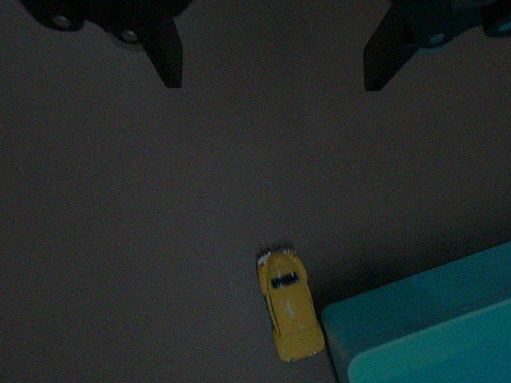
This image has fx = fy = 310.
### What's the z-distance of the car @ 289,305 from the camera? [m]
The car @ 289,305 sits about 0.284 m away.

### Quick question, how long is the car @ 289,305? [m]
Looks like 0.106 m.

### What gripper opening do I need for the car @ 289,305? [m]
0.043 m

